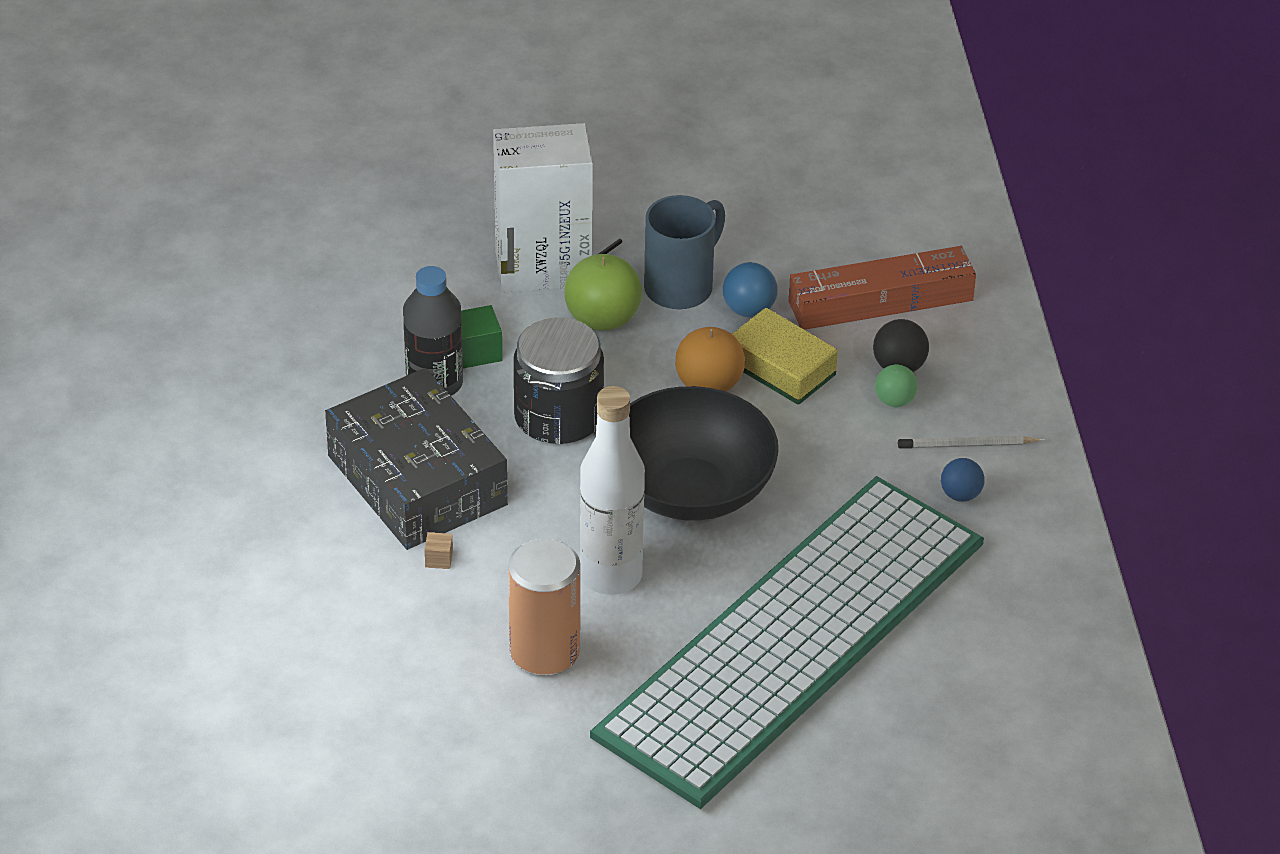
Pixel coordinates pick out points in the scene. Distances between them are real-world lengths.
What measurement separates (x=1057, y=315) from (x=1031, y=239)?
6.09 inches

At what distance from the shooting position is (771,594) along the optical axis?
3289mm

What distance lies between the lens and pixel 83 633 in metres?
3.26

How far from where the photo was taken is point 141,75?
3.86m

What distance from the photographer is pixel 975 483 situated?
3.38m

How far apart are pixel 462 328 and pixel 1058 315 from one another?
132.9 cm

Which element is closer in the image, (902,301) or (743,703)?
(743,703)

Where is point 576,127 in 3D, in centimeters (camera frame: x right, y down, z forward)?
(-6.5, -30.6, 354.7)

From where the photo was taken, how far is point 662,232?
3.61 metres

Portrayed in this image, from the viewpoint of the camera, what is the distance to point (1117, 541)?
4319 millimetres

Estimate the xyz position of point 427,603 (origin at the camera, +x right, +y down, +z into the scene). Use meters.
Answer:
(-0.202, 0.167, 3.297)

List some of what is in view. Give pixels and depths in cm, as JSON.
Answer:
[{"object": "keyboard", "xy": [785, 641], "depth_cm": 324.7}, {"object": "bottle", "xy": [612, 500], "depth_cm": 322.0}]

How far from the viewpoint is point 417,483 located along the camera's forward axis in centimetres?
332.1

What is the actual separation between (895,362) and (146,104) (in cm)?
91.3

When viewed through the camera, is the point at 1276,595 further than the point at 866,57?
Yes

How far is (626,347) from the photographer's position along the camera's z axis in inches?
140.05

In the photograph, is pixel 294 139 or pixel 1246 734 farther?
pixel 1246 734

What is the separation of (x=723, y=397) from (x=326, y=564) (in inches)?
16.86
